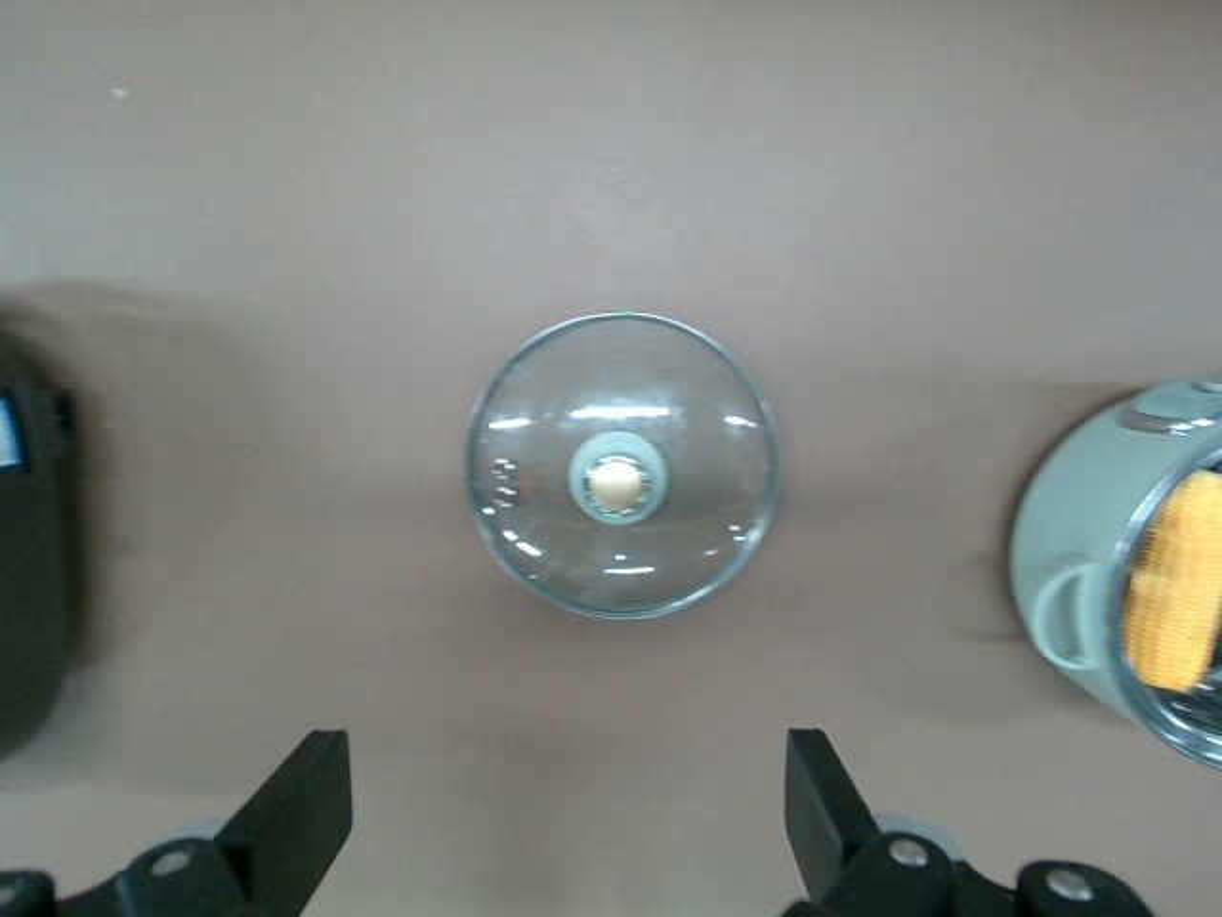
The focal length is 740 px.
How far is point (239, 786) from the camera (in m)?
0.635
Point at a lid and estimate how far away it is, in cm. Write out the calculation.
Location: (621, 444)
Endpoints: (468, 466), (776, 466)
Apparent size = 776 - 468 = 308 px
Actual size: about 23.9 cm
Depth = focal length * actual size / apparent size = 740 * 23.9 / 308 = 57.4 cm
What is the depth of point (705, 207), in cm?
53.9
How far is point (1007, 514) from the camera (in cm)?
57.6
